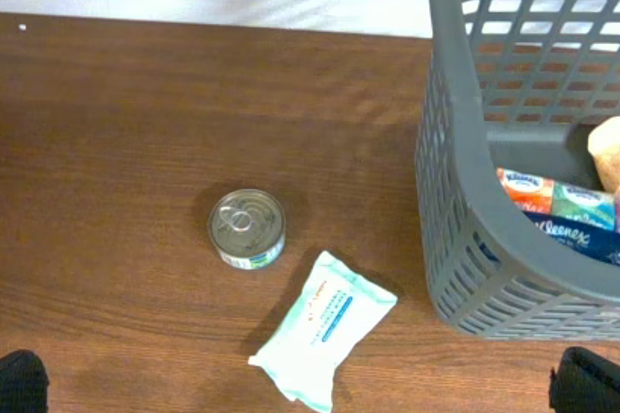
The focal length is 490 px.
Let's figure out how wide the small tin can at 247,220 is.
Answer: About 7.4cm.
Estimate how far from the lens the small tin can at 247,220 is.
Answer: About 48.5cm.
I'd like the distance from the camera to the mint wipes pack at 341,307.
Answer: About 44.9cm.
